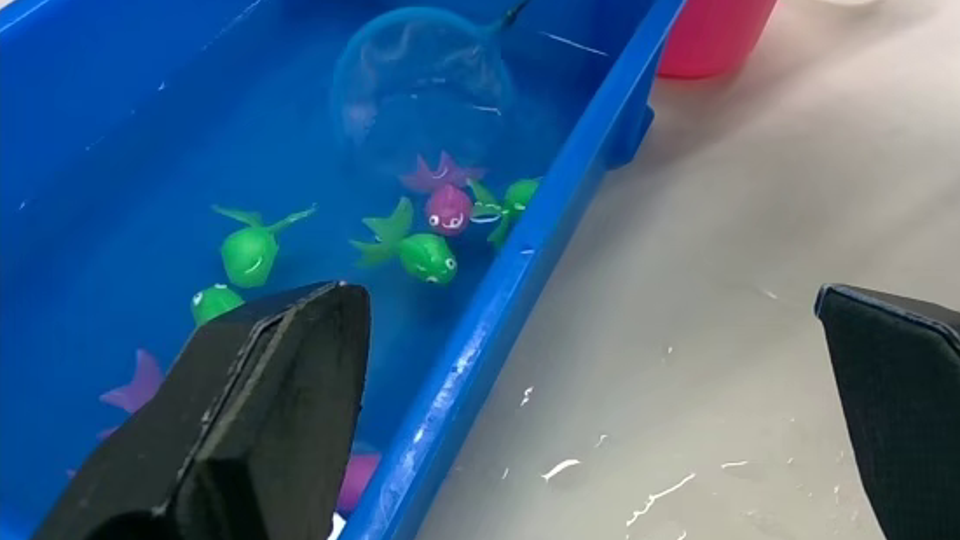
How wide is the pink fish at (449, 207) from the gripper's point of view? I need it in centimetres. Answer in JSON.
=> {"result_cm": 1.7}
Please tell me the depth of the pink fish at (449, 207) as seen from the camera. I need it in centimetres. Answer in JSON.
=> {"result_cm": 25.1}
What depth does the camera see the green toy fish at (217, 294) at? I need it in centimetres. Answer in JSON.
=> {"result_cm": 23.0}
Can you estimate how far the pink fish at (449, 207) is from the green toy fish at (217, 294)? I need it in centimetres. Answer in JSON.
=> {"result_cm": 8.5}
